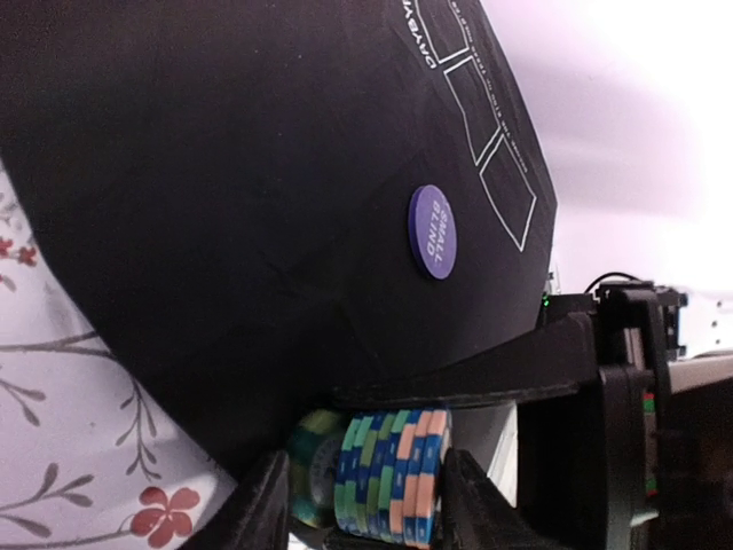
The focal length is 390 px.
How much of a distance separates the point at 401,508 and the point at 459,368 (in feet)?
0.131

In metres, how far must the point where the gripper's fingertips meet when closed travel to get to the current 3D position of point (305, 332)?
0.042

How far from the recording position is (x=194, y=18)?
0.084 m

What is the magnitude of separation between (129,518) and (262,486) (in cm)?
3.3

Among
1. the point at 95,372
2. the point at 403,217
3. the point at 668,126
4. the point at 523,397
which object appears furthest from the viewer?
the point at 668,126

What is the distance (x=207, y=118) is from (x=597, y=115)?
1.616 ft

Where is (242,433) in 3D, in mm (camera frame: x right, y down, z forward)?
(-31, 41, 90)

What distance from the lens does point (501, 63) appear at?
369 millimetres

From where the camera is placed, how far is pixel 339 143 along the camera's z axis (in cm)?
13.4

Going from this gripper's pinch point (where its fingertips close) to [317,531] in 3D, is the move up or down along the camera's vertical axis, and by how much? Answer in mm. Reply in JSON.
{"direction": "down", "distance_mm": 34}

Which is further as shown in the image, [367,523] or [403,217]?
[403,217]

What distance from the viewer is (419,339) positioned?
169mm

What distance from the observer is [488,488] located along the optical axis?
0.229ft

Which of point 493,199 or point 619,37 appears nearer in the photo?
point 493,199

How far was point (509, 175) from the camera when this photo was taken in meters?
0.311

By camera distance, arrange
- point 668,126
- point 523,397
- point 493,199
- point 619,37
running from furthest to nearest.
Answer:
point 668,126 > point 619,37 > point 493,199 > point 523,397

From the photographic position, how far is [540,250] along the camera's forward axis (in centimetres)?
34.1

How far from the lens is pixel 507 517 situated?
0.060 metres

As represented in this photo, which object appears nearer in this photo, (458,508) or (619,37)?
(458,508)

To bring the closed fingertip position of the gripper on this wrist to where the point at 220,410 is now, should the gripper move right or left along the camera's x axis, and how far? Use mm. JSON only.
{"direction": "left", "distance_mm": 35}

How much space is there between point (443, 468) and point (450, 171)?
0.560 ft

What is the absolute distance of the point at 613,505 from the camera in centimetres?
7.5

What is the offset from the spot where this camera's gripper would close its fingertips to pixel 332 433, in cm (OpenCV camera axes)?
(-0.9, -0.7, 0.6)

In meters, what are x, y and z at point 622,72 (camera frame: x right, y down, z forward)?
(0.316, -0.241, 0.363)

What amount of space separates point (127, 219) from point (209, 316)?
29mm

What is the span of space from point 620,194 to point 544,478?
50.0 cm

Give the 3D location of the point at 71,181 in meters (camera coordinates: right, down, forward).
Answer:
(-0.058, -0.018, 0.061)
